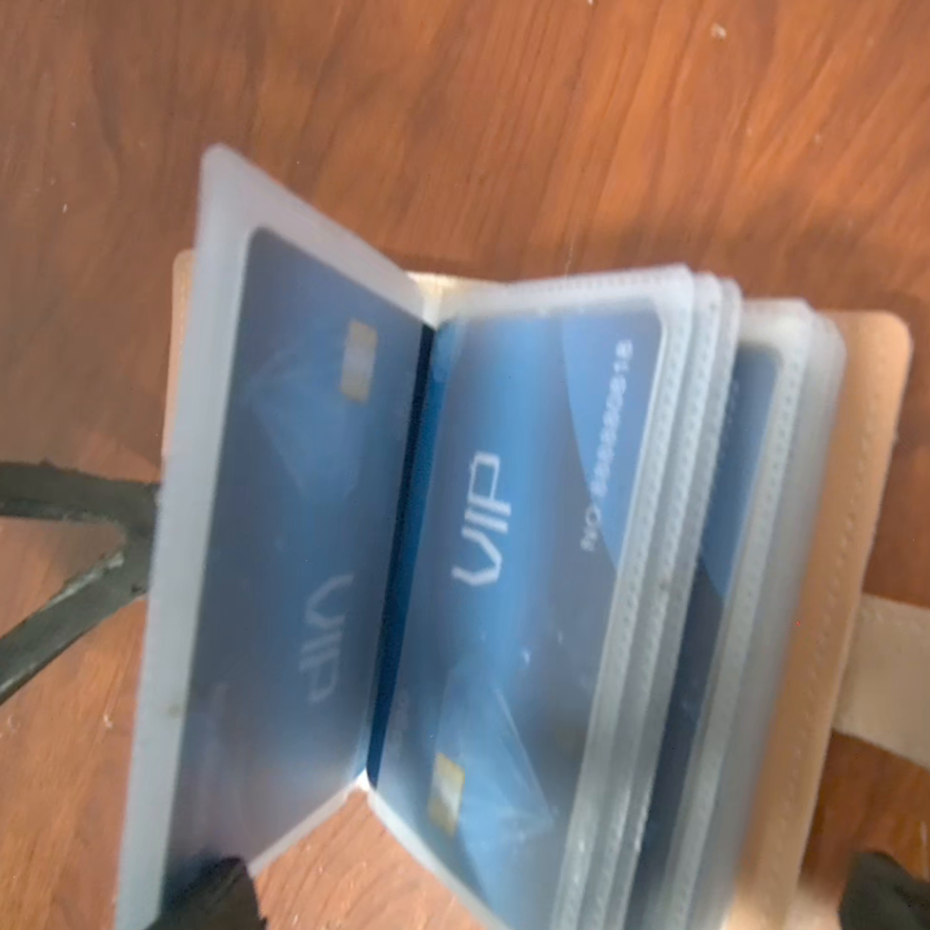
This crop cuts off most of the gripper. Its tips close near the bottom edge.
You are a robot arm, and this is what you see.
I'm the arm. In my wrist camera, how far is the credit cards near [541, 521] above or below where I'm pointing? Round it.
up: 5 cm
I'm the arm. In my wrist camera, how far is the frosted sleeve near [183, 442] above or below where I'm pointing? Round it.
up: 6 cm
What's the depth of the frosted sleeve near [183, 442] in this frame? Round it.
7 cm
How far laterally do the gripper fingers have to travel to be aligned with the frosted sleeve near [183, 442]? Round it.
left: 4 cm
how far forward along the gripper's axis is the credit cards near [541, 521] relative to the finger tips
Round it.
2 cm
